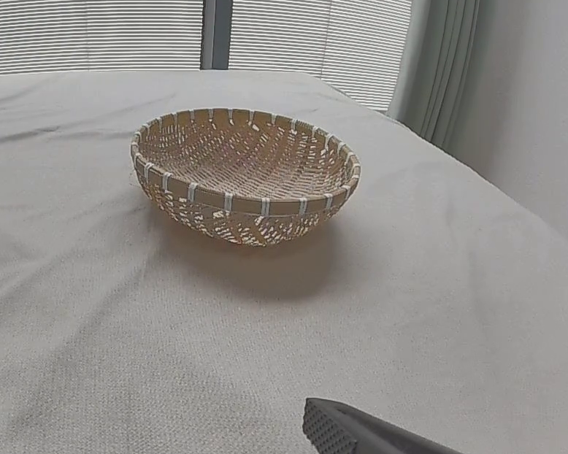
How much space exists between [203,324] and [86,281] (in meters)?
0.116

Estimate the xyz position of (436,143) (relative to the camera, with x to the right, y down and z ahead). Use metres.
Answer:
(0.703, -0.359, 1.757)

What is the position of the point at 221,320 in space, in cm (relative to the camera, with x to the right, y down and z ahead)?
(-5.0, 7.9, 31.7)

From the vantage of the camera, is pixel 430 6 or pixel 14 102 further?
pixel 430 6

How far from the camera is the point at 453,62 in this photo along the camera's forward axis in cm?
158.0

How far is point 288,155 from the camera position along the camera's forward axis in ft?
1.876

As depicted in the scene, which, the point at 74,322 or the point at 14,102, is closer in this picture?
the point at 74,322

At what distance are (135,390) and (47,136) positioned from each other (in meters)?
0.537

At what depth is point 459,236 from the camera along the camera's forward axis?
0.544 m

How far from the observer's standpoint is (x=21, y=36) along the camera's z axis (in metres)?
1.069

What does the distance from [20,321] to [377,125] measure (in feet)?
2.962

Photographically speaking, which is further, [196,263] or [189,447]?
[196,263]

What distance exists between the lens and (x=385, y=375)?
0.311 meters

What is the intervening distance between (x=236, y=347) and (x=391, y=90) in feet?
5.474

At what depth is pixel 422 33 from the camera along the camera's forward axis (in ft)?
4.825

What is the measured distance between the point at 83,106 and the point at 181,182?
22.51 inches

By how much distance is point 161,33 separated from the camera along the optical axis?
131.0 cm

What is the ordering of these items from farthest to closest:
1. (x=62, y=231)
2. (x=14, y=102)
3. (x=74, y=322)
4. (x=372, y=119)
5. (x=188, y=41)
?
(x=188, y=41), (x=372, y=119), (x=14, y=102), (x=62, y=231), (x=74, y=322)

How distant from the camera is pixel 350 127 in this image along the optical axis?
903 millimetres

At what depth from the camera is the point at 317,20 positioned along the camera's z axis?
1436 mm

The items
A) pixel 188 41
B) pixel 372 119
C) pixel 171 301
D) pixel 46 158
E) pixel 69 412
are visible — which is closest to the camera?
pixel 69 412

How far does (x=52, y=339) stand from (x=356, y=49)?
5.327 ft

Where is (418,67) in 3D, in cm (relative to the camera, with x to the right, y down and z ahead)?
(58.3, -62.7, 155.0)
